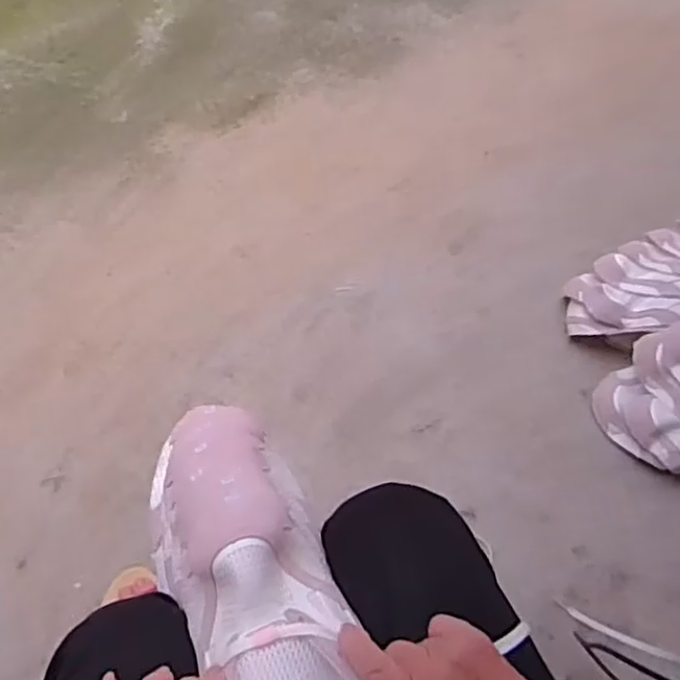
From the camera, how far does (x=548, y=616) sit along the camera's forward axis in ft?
2.924

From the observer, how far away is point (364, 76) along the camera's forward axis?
1543 millimetres

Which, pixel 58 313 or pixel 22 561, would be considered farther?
pixel 58 313

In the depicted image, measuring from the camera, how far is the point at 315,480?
1000 mm

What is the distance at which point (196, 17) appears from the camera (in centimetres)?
165.6

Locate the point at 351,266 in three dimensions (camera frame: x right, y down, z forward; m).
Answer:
(0.020, -0.133, 1.187)

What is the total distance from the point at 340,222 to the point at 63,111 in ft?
2.352

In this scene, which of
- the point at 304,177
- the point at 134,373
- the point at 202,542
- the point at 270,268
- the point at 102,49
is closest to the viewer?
the point at 202,542

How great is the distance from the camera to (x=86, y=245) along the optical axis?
3.987 feet

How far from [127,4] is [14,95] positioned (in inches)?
17.45

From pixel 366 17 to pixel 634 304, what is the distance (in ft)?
3.458

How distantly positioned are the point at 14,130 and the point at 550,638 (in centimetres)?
139.7

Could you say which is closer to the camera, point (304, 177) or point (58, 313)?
point (58, 313)

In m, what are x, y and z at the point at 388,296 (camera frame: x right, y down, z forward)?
(0.081, -0.076, 1.141)

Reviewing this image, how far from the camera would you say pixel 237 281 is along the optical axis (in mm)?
1193

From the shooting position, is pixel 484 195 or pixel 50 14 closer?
pixel 484 195

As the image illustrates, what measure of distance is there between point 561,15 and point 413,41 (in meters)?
0.353

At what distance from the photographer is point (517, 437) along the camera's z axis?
3.338 feet

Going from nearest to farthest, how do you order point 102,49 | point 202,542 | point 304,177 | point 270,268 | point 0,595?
point 202,542, point 0,595, point 270,268, point 304,177, point 102,49

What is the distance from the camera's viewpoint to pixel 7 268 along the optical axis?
1.193m

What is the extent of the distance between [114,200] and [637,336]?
0.962m

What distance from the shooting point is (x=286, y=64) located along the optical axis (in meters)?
1.561

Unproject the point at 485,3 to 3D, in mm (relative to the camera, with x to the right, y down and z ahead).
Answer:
(367, -856, 1673)
